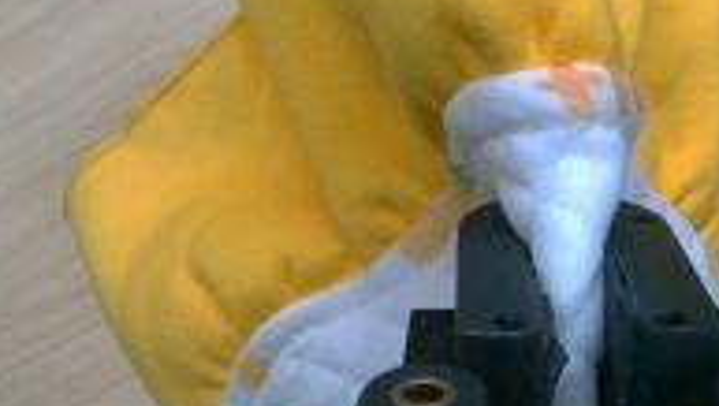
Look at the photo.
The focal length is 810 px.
(1) what's the real distance point [478, 404] to point [311, 243]
Give it in centimetres.
Solution: 7.5
(2) what's the real distance point [482, 374] to point [679, 61]
Give it in centimetres.
Solution: 7.6
(3) what's the real distance point [132, 381] to point [39, 243]
Give it in centimetres.
Solution: 6.6
(4) Given 17 centimeters, is point [478, 404] nearer the camera than that?
Solution: Yes
(5) Next: point [132, 381] or point [199, 135], which is closer to the camera?
Solution: point [199, 135]
(6) How far from the camera would you say point [482, 374] is, in centimetres?
Solution: 7.7
(7) Compute the depth of point [311, 243] in camera coordinates. Give it in centimetres.
Solution: 14.1
(8) Which has the lower depth value, point [679, 61] or point [39, 243]?
Solution: point [679, 61]
